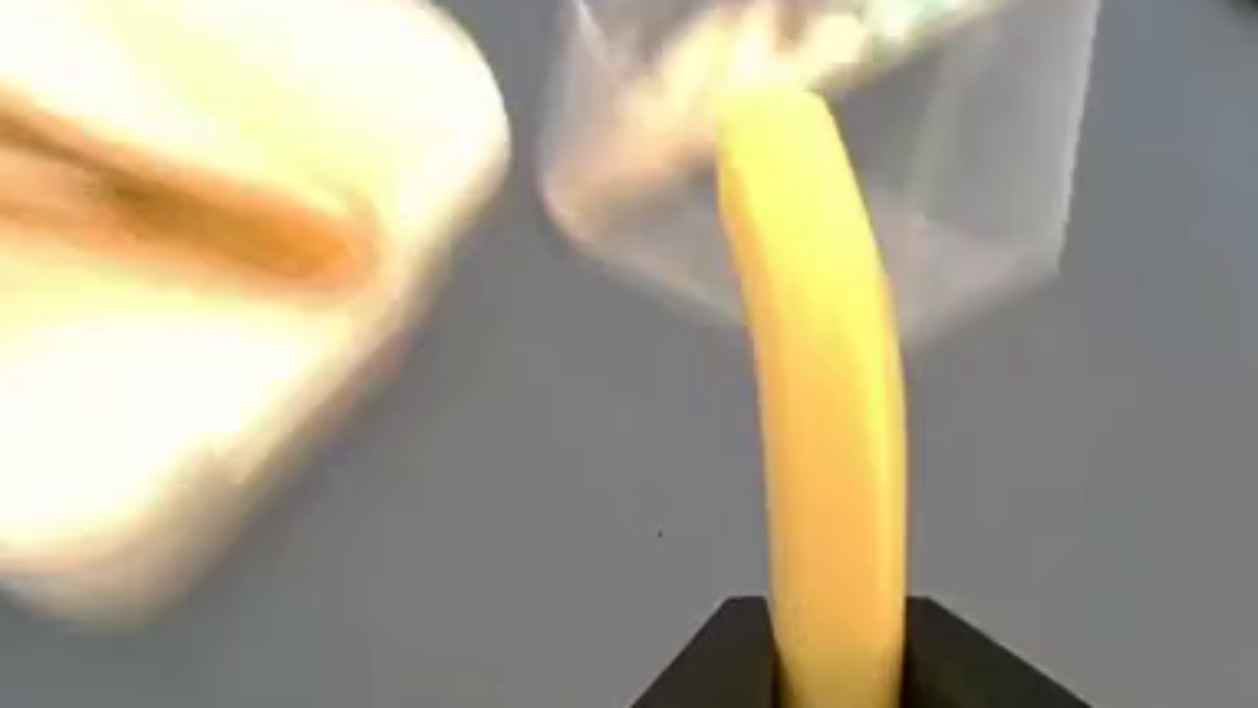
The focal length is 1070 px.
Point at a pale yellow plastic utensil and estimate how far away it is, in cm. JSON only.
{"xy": [805, 251], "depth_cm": 8.5}
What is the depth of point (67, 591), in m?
0.212
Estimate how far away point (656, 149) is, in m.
0.269
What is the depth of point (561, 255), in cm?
31.2
